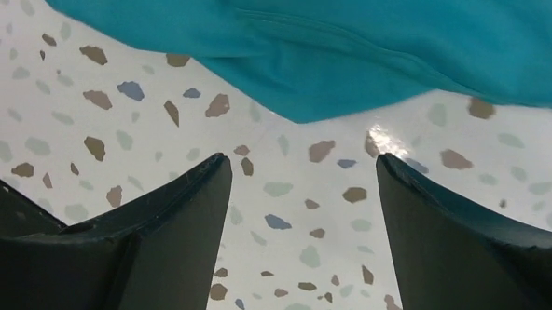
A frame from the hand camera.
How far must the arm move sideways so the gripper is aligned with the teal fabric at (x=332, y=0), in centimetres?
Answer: right 1.5 centimetres
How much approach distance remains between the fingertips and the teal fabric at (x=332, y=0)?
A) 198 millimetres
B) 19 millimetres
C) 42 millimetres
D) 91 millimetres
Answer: D
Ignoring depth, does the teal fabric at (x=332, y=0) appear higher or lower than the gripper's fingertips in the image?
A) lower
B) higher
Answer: B
